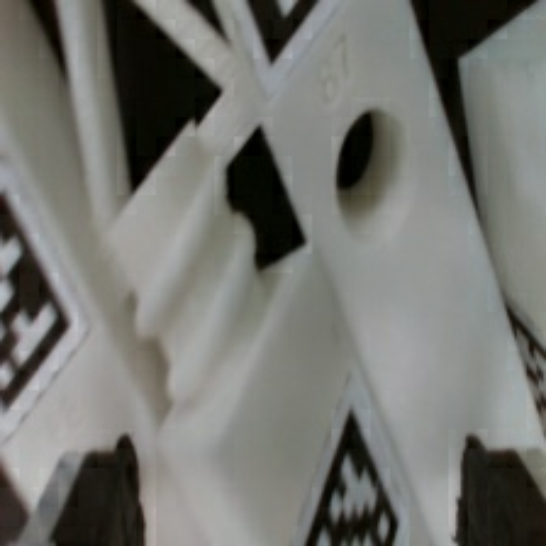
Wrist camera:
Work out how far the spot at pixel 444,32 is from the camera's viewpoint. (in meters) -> 0.109 m.
